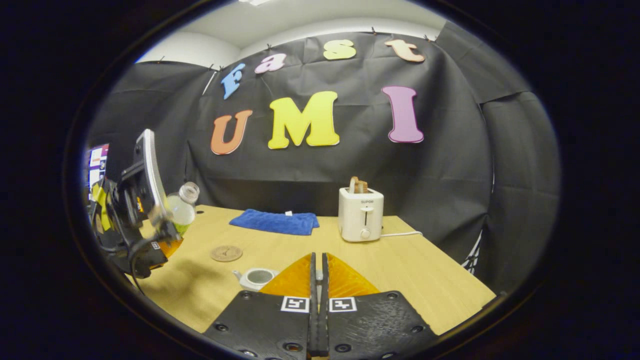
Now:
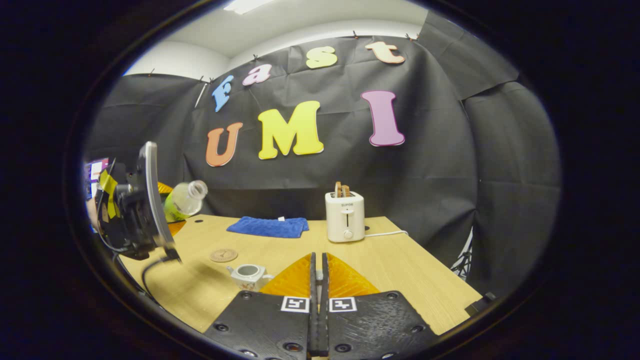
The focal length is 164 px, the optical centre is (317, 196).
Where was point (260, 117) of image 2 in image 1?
[272, 105]
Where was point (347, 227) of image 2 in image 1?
[364, 225]
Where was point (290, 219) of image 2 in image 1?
[298, 214]
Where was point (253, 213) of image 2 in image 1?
[259, 206]
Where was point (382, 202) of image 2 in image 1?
[396, 201]
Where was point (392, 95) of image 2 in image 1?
[412, 92]
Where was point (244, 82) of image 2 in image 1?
[256, 70]
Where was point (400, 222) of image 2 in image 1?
[412, 223]
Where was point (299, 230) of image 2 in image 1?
[309, 227]
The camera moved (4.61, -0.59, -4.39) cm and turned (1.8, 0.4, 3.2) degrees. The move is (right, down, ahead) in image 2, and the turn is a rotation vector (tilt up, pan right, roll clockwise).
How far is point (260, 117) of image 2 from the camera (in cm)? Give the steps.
In image 1: (272, 105)
Lens distortion: too large to triangulate
Depth by eye ≈ 81.3 cm
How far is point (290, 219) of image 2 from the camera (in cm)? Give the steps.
In image 1: (298, 214)
Lens distortion: small
Without the rotation = (298, 214) rotated by (-1.8, -0.4, -3.2) degrees = (298, 220)
Shift in x = 298 - 290 = 8 px, too small to triangulate
Depth by eye ≈ 80.0 cm
